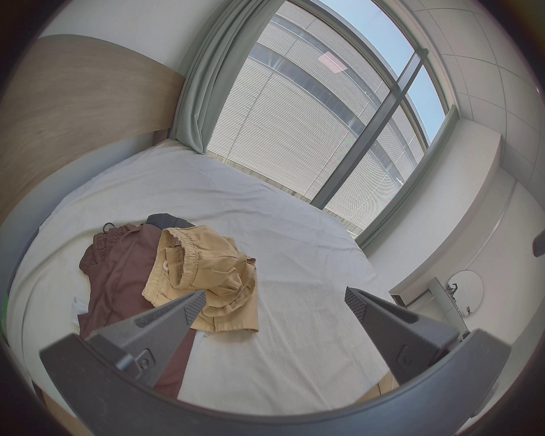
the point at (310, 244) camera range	84.4 cm
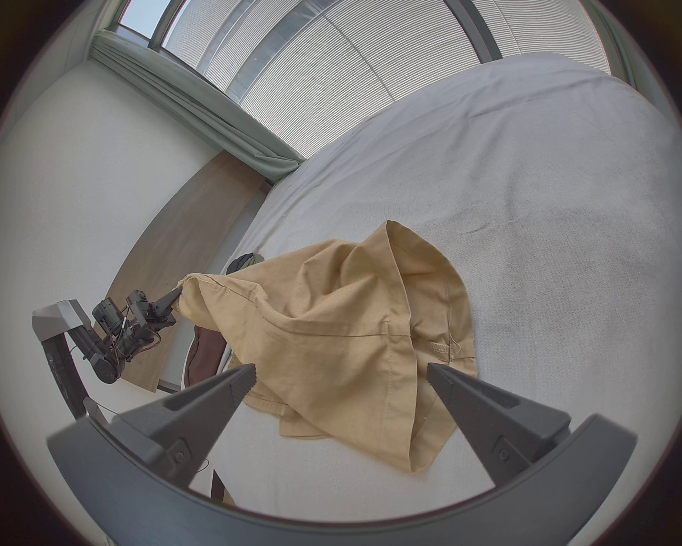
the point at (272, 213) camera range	77.1 cm
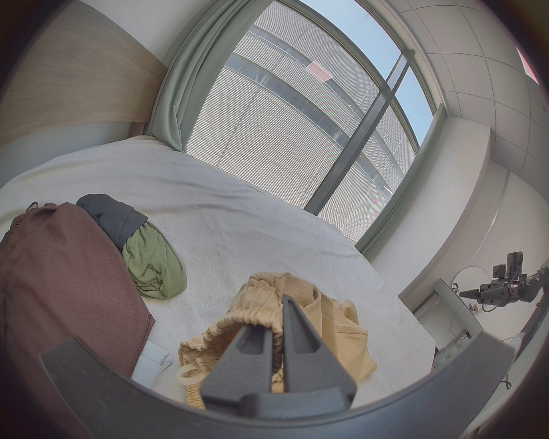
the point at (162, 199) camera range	36.4 cm
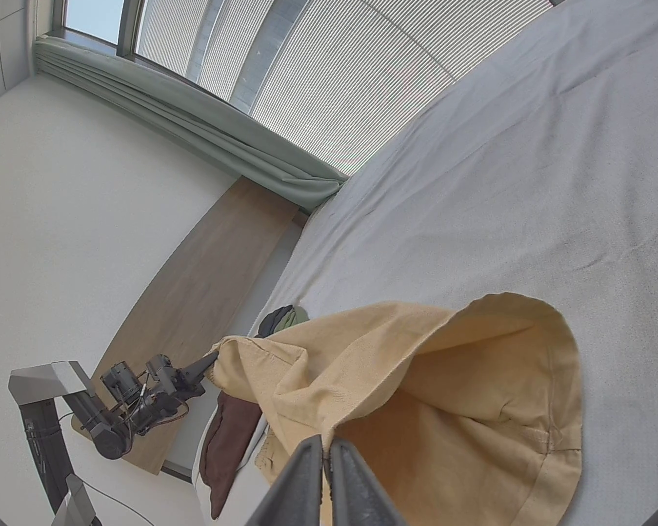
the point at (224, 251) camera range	116.1 cm
